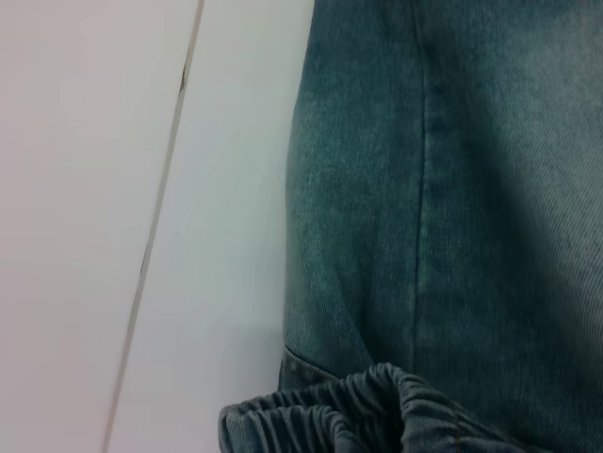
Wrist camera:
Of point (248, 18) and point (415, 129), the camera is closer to point (415, 129).
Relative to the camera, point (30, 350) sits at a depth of 36.9 centimetres.
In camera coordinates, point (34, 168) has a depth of 40.9 centimetres.
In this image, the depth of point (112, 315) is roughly 34.2 centimetres.
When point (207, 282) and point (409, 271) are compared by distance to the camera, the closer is point (409, 271).
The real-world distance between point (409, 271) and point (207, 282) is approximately 11.8 centimetres.
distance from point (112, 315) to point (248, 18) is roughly 19.2 centimetres
